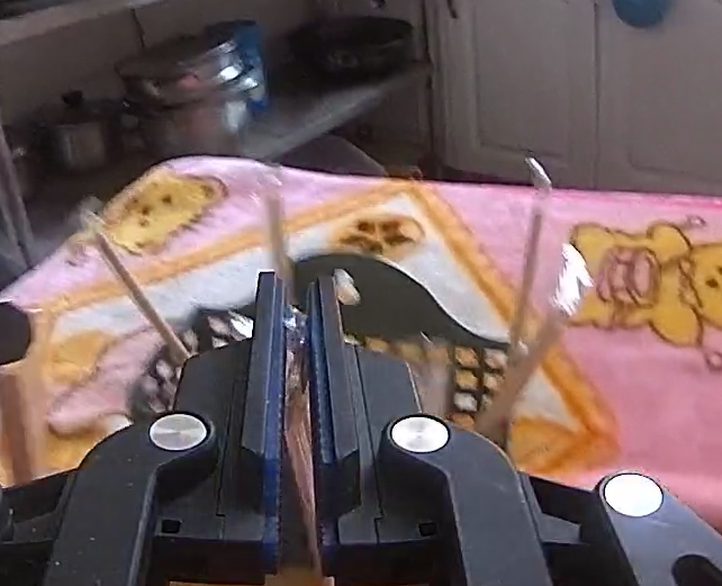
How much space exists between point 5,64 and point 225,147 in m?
0.472

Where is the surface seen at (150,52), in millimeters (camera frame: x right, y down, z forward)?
(-402, -450, 1213)

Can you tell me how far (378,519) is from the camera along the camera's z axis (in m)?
0.079

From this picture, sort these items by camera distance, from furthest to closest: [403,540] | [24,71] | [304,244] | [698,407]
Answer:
[24,71] > [304,244] > [698,407] > [403,540]

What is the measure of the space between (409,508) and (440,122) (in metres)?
1.789

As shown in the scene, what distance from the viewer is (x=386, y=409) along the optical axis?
96 mm

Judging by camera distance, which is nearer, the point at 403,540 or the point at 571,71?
the point at 403,540

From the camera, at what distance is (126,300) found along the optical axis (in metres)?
0.599

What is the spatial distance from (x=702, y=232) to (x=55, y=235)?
2.921 feet

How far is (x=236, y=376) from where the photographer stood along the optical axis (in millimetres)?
103

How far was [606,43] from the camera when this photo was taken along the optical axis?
1.441m

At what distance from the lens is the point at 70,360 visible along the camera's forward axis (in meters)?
0.527

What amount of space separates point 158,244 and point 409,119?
1.242m

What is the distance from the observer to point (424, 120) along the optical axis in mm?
1789

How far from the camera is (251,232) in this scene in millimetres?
694

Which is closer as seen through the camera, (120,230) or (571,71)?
(120,230)

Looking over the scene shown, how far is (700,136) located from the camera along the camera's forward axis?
1436 millimetres

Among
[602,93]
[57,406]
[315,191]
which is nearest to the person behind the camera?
[57,406]

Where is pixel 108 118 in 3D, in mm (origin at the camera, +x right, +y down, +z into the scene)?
(-472, -315, 1200)

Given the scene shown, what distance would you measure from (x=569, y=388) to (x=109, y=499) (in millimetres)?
427

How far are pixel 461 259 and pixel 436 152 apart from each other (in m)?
1.257

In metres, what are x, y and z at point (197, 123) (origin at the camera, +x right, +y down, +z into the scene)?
(-0.280, -0.287, 1.135)

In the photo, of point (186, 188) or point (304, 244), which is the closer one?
point (304, 244)
